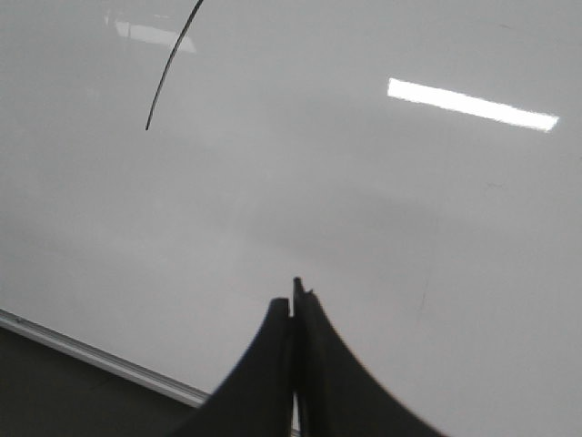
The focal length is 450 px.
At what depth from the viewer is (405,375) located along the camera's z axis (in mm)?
344

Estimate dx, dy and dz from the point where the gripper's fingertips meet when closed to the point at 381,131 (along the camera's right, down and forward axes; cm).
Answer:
(6.4, -8.7, 20.7)

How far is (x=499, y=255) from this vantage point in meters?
0.313

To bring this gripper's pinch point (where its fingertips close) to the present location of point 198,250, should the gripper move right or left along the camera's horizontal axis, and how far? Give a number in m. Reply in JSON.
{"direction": "left", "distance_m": 0.079}

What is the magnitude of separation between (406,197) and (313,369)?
0.260 meters

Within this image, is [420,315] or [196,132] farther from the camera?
[196,132]

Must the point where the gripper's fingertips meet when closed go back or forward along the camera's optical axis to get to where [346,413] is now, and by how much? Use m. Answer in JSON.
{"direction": "back", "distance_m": 0.051}

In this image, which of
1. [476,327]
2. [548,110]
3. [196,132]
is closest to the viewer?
[548,110]

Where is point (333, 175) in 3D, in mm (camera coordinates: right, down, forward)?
(34, -25, 338)

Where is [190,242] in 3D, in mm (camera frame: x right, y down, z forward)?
(-84, 30, 385)

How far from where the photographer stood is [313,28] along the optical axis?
0.328 m

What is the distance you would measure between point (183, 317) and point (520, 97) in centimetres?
31.3

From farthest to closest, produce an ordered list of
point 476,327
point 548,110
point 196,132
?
point 196,132, point 476,327, point 548,110

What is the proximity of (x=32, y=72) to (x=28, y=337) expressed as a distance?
0.843 ft

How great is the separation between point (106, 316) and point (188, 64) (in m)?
0.243

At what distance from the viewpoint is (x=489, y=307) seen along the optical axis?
0.320 metres

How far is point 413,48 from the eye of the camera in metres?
0.309

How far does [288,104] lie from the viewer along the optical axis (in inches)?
13.42

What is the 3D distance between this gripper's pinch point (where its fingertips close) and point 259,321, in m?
0.266

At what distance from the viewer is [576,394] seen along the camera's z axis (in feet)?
1.026

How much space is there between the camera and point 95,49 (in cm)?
38.3

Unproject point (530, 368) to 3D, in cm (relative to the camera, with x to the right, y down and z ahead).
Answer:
(17.1, 11.3, 31.9)

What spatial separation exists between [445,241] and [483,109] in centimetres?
9.4

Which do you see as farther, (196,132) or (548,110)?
(196,132)

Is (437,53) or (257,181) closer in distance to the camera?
(437,53)

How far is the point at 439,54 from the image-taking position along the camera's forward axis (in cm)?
30.5

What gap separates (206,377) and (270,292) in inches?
4.03
